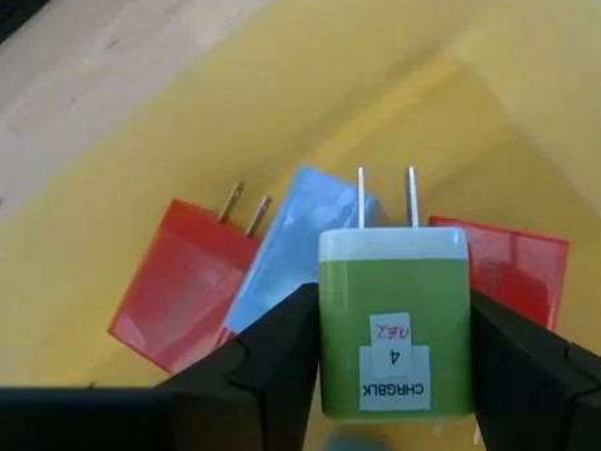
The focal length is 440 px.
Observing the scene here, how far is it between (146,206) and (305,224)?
0.098m

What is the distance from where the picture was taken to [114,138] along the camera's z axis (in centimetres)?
20.8

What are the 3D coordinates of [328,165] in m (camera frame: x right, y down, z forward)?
(0.012, -0.025, 0.180)

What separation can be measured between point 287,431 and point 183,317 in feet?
0.303

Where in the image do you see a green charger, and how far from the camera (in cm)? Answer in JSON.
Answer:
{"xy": [392, 317], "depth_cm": 8.5}

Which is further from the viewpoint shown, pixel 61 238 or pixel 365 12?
pixel 61 238

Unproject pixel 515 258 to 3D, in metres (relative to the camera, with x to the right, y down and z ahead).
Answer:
(0.068, 0.010, 0.131)

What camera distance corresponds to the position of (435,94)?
17.1 centimetres

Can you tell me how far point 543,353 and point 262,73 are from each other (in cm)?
16.3

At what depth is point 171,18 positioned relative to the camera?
206 mm

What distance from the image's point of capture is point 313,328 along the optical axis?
8.9 cm

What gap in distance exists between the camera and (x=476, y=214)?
6.38 inches

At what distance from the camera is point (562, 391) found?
0.056 m

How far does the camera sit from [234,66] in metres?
0.196

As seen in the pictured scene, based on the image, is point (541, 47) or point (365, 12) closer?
point (541, 47)

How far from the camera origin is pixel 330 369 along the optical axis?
8.6 cm

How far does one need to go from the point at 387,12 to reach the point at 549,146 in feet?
0.284

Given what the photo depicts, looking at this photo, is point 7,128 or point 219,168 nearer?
point 219,168
